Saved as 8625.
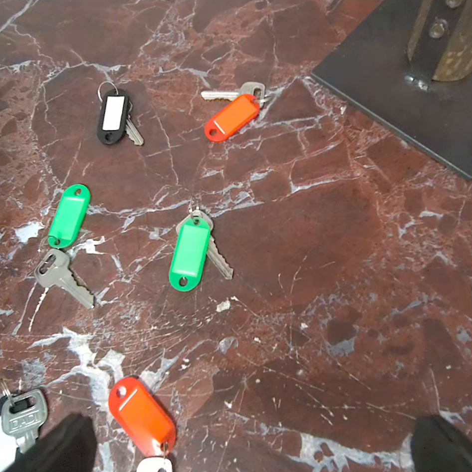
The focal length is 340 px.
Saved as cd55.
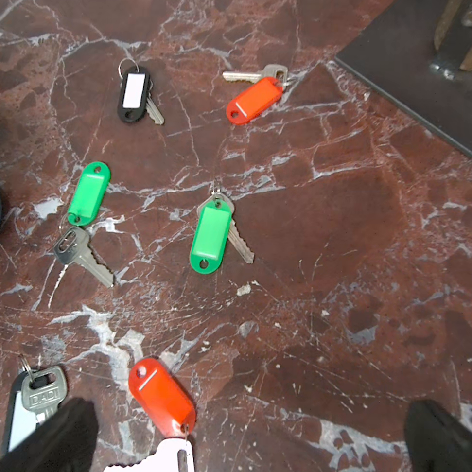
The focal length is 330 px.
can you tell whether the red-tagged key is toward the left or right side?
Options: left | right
left
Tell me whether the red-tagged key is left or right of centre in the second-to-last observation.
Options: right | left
left
